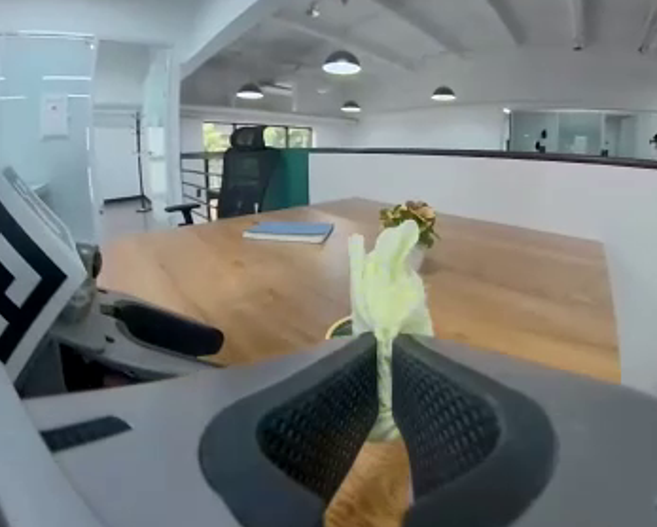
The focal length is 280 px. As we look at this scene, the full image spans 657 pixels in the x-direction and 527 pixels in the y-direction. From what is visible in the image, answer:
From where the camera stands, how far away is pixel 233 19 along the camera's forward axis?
202.2 cm

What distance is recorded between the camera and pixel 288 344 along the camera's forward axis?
1.202 feet

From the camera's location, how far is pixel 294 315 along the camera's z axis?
1.397 feet

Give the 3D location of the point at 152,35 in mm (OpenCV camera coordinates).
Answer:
(-2369, -2638, 2679)

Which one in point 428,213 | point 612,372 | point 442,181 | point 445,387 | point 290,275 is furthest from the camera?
point 442,181

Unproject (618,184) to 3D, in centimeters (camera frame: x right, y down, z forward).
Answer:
(79.7, -17.6, 52.7)

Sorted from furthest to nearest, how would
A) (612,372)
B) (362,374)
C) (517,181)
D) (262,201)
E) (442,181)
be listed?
1. (262,201)
2. (442,181)
3. (517,181)
4. (612,372)
5. (362,374)

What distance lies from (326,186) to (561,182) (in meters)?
1.096

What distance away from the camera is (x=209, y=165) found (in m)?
3.329

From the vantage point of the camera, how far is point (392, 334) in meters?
0.113

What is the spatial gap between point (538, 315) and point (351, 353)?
1.346 ft

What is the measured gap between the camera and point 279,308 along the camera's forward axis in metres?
0.444

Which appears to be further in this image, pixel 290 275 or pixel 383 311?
pixel 290 275

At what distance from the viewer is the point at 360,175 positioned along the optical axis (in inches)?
49.80

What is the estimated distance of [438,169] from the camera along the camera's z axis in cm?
96.2

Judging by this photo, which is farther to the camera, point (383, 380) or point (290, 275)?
point (290, 275)

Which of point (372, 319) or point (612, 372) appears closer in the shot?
point (372, 319)

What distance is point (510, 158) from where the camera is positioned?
2.459 feet

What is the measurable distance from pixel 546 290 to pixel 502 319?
14.3 cm

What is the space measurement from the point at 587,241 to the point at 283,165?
1672mm

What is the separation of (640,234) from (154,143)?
508.2 centimetres

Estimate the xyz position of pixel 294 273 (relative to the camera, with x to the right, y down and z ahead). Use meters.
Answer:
(-0.064, 0.020, 0.553)

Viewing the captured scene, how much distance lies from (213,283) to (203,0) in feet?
12.707
